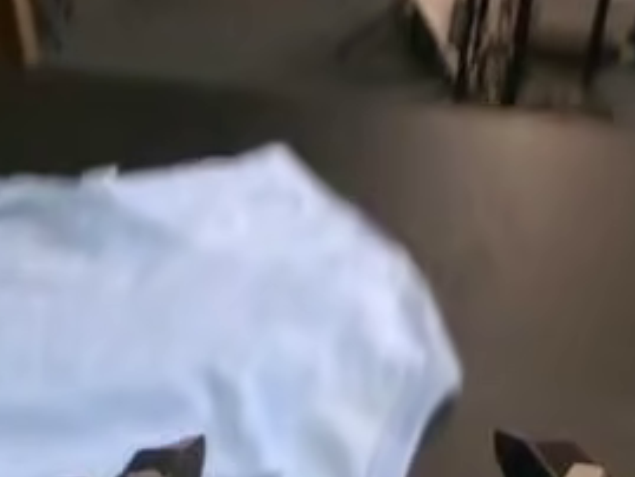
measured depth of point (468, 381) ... 42.5 centimetres
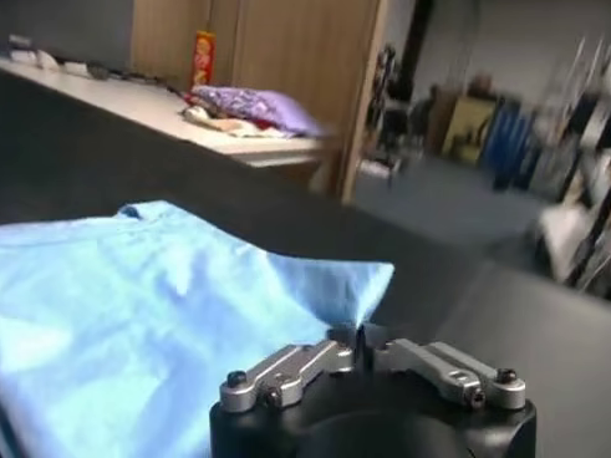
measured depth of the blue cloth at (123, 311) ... 28.0 centimetres
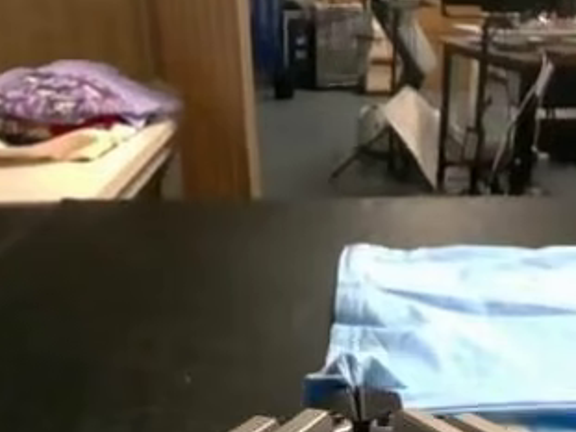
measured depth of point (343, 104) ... 542.8 centimetres
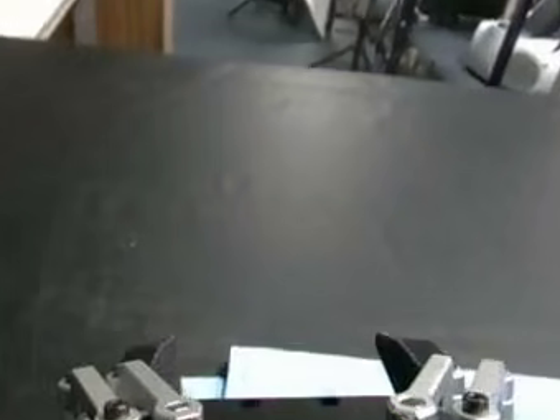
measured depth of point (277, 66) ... 56.8 centimetres
